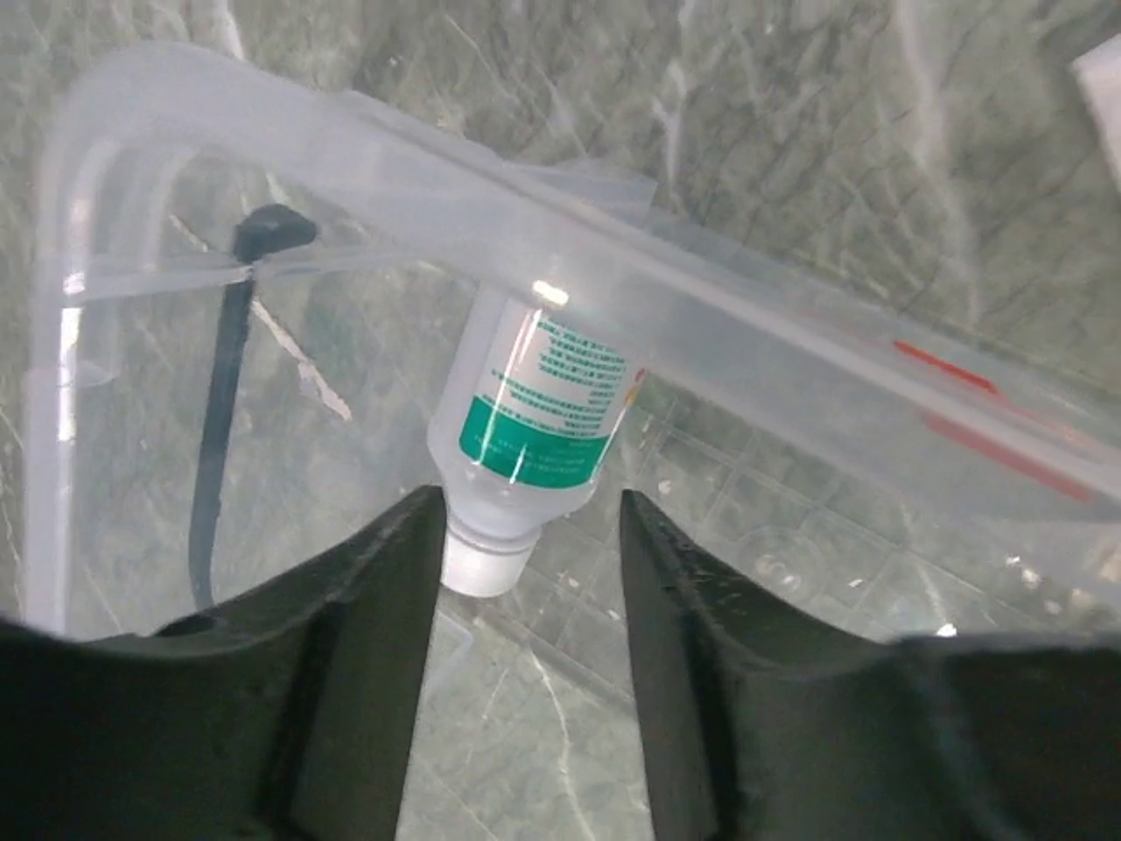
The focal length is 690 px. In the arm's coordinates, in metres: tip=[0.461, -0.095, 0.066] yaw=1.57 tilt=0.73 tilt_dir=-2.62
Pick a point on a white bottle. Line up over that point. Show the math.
White bottle: pixel (535, 402)
Going straight down, the gripper lands at: (595, 485)
Error right in the picture: about -0.008 m
Error up in the picture: about 0.023 m
Picture right, in the arm's axes = (cos(yaw), sin(yaw)) = (cos(1.57), sin(1.57)) = (0.001, 1.000)
Picture up, in the arm's axes = (-sin(yaw), cos(yaw)) = (-1.000, 0.001)
Move = error right * picture right + error up * picture up = -0.008 * (0.001, 1.000) + 0.023 * (-1.000, 0.001) = (-0.023, -0.008) m
Goal = tip + move = (0.461, -0.095) + (-0.023, -0.008) = (0.438, -0.103) m
Distance to move = sqrt((-0.023)^2 + (-0.008)^2) = 0.024 m
Lined up before the move (within 0.02 m)? 0.024 >= 0.02, so no
